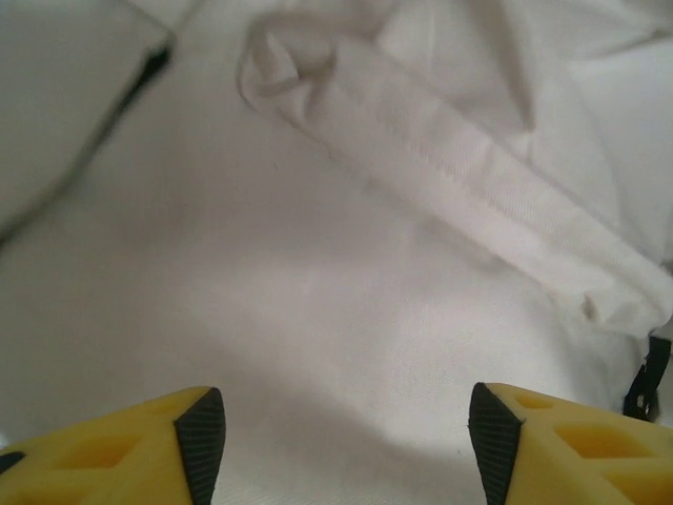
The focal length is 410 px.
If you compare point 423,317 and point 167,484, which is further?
point 423,317

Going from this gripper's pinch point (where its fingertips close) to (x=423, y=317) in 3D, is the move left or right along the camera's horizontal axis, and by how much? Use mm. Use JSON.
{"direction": "right", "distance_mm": 34}

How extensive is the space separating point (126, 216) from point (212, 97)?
62 mm

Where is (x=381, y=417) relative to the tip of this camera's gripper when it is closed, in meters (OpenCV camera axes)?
(0.015, 0.031, 0.069)

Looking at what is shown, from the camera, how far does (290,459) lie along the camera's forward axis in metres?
0.14

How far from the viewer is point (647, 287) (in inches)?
7.32

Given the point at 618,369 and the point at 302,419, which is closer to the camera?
the point at 302,419

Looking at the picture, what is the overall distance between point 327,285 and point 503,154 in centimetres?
8.8

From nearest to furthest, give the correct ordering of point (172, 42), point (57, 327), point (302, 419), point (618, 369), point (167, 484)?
point (167, 484) → point (57, 327) → point (302, 419) → point (172, 42) → point (618, 369)

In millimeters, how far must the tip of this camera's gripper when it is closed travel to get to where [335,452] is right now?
67

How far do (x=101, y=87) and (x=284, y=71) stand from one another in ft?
0.23

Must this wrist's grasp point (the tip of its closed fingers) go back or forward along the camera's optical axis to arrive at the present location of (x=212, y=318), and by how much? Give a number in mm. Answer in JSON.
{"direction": "forward", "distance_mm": 49}

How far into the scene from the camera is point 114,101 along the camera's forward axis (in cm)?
15.6

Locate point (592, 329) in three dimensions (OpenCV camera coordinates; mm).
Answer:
(133, 40, 213)

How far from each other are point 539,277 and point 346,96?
4.78 inches

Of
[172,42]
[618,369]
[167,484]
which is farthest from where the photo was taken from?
[618,369]

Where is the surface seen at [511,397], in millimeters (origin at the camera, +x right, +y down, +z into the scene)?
(34, 29, 81)

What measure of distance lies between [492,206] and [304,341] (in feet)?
0.32

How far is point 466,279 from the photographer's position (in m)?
0.18

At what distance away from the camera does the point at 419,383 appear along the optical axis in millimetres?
169

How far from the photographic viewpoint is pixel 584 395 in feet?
0.66

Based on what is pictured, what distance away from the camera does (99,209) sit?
140 millimetres

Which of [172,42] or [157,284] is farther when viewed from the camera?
[172,42]

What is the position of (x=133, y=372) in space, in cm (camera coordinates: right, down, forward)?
(-6.5, 3.8, 12.8)

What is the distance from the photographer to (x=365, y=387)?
16.4cm

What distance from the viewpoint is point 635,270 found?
182 millimetres

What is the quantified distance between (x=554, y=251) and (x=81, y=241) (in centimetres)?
18.8
